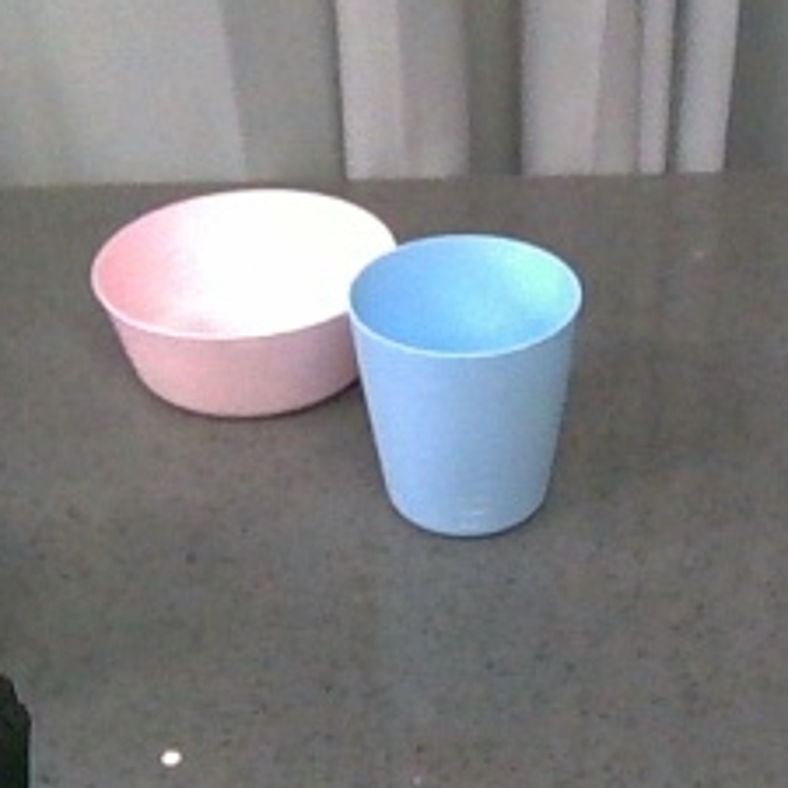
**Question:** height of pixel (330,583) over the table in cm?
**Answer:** 0.0cm

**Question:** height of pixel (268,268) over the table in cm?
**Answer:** 1.9cm

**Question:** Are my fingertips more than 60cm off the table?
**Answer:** no

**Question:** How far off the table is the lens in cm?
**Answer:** 30.7cm

